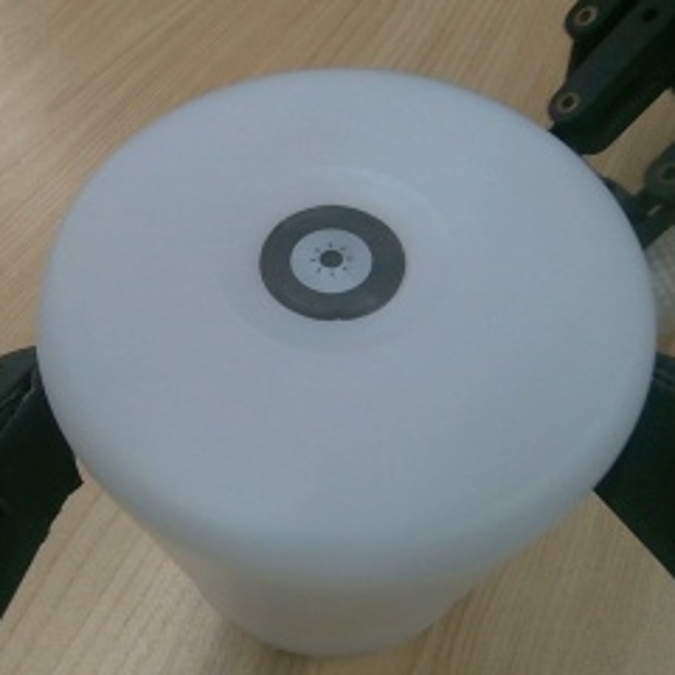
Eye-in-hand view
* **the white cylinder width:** 0.07 metres.
